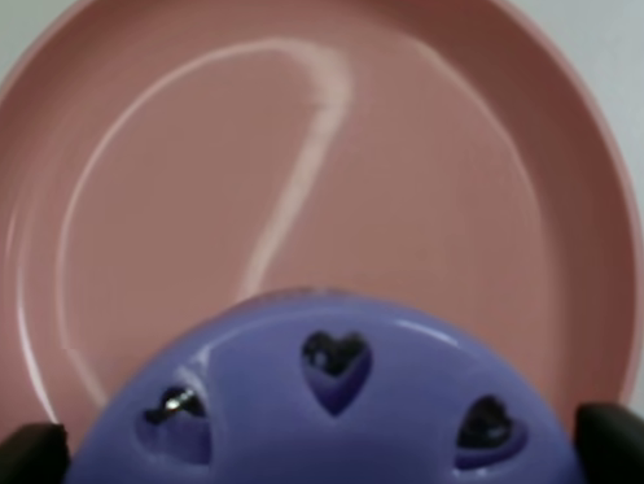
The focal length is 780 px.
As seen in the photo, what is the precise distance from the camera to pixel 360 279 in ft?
0.798

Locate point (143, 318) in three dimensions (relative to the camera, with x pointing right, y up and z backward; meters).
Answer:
(-0.055, -0.024, -0.242)

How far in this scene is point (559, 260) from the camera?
9.52 inches

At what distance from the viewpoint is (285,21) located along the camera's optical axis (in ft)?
0.819

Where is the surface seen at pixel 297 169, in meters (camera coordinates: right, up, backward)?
(-0.008, 0.023, -0.247)

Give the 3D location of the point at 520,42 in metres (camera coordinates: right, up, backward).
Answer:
(0.059, 0.059, -0.237)

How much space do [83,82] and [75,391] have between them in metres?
0.096

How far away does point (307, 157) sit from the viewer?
0.247m

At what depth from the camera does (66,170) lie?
24.8cm

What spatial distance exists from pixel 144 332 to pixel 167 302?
0.012 metres

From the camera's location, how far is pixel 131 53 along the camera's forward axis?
24.8cm

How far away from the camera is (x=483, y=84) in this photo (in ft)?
0.810

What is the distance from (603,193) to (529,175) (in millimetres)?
22

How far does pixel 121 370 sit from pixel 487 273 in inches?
4.58

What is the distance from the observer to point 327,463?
0.320 ft

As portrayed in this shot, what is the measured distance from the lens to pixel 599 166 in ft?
0.777

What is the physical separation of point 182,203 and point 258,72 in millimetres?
48

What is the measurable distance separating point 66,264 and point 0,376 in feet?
0.127
